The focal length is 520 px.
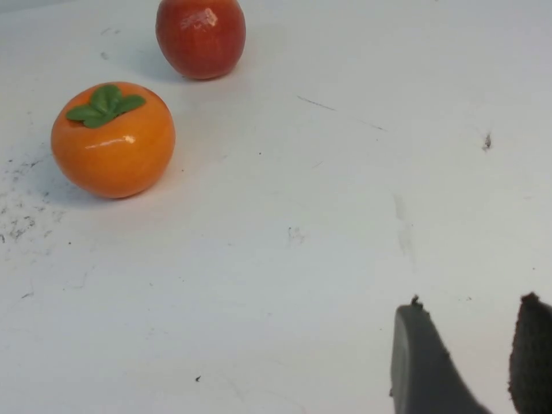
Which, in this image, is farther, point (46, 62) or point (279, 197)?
point (46, 62)

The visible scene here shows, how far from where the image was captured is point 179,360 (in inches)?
10.55

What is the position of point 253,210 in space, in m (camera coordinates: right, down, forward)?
(-0.015, 0.002, 0.350)

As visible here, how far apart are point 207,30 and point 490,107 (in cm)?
23.9

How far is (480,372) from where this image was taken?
9.60 inches

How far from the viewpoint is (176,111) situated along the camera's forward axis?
1.517 ft

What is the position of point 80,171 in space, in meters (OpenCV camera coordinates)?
(-0.128, -0.023, 0.339)

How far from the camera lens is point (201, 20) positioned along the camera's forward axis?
1.459 feet

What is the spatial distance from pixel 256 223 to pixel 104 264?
3.93 inches

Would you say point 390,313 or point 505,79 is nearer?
point 390,313

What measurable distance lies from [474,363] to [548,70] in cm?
29.5

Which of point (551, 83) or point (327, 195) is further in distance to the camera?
point (551, 83)

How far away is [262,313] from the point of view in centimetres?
28.5

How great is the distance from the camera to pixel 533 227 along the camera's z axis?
0.308 m

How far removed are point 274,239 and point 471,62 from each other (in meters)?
0.262

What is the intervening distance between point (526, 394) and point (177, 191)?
0.980ft

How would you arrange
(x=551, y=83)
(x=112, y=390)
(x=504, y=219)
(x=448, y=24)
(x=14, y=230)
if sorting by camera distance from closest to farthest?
(x=112, y=390) < (x=504, y=219) < (x=14, y=230) < (x=551, y=83) < (x=448, y=24)

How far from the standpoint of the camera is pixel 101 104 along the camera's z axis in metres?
0.354

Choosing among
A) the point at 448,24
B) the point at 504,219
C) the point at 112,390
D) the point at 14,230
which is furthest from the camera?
the point at 448,24

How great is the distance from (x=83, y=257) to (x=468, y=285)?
234mm

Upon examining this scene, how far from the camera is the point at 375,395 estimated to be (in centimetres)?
24.1

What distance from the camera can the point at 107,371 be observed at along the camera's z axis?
268 mm

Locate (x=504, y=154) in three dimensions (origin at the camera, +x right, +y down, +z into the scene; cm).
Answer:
(15.6, -3.6, 36.2)
